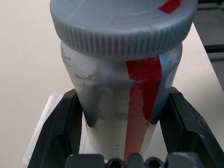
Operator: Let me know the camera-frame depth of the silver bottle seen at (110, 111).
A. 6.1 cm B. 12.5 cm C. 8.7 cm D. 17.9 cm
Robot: C
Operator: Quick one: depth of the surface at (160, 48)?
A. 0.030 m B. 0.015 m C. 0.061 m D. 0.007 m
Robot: C
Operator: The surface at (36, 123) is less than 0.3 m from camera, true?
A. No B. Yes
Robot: B
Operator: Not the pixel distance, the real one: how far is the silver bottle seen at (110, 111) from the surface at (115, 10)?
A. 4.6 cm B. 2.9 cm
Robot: A
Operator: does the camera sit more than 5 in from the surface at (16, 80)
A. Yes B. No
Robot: A
